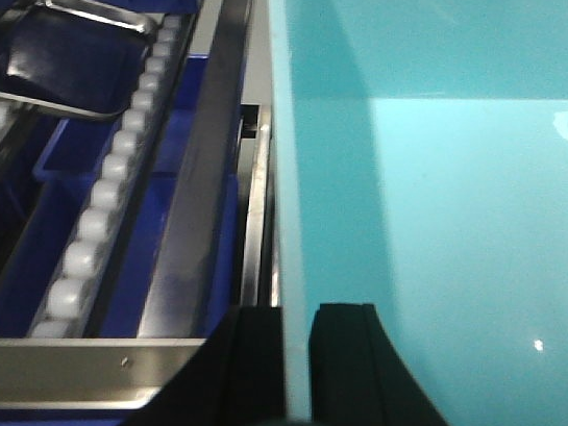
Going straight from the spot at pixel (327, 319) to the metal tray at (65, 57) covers 61.8 cm.
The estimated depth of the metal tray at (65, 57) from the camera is 61.8 cm.
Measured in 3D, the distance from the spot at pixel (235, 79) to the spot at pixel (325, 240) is 37.8 cm.
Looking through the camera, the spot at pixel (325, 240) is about 21.6 cm away.
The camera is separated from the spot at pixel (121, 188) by 48.6 cm.
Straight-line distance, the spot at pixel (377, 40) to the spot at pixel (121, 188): 33.3 cm.
